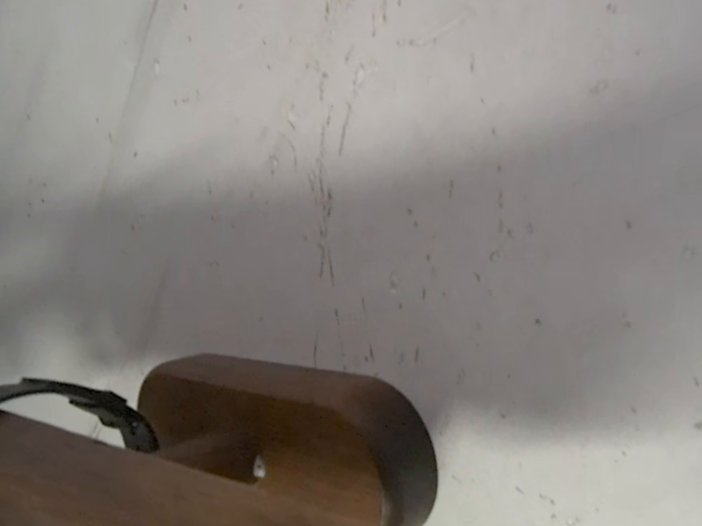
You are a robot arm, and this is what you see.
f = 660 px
Guess how far the spot at pixel [529, 465] is from the lens. Roughly is fine. Say it as you would aloud.
one hundred sixty-two millimetres
Depth estimate for the spot at pixel [250, 17], please. Roughly is fine. Say it as you would aloud.
two hundred twenty-three millimetres
distance camera the spot at pixel [248, 286]
Roughly is fine. Say it as you would aloud.
two hundred thirty-seven millimetres
What's the z-distance of the spot at pixel [426, 206] from the camera? Roughly is fine. Say it as you would aloud.
one hundred eighty millimetres
